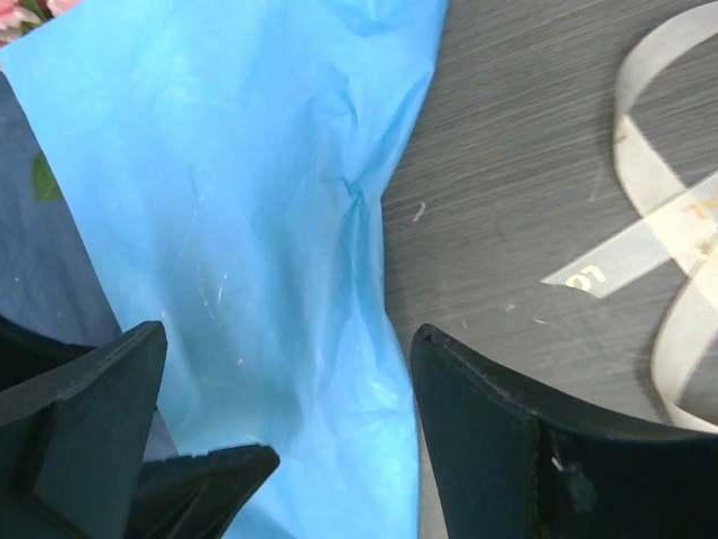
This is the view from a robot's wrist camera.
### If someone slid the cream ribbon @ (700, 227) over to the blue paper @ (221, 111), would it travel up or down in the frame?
up

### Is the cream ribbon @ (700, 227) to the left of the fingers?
no

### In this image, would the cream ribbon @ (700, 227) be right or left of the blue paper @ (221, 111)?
right

